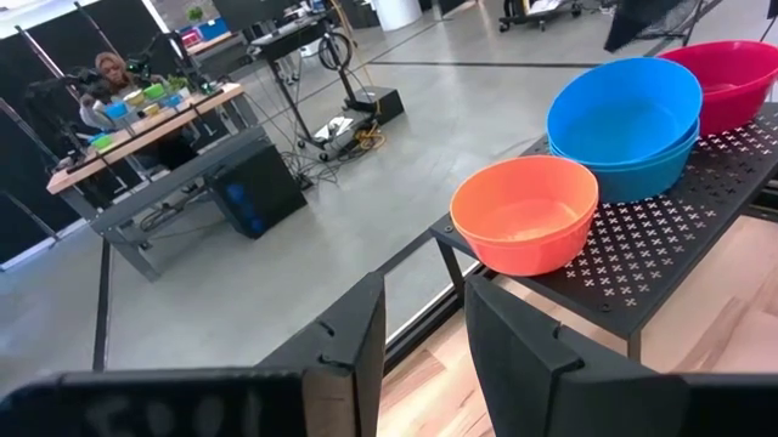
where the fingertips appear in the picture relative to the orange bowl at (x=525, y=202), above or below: below
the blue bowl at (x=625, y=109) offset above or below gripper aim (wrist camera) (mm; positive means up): 28
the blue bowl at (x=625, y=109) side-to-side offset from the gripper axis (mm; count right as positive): 221
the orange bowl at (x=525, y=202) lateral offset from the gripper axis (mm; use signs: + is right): 117
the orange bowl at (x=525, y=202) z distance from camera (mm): 380
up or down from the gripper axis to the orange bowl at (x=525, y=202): down
